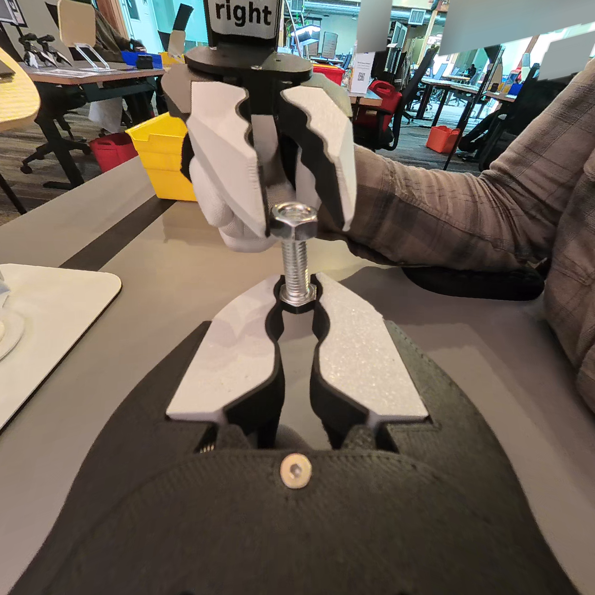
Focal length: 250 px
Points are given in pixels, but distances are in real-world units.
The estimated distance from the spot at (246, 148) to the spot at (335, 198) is 3.5 cm.
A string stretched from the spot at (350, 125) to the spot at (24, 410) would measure 28.9 cm.
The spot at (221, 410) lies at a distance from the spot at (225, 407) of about 0.1 cm.
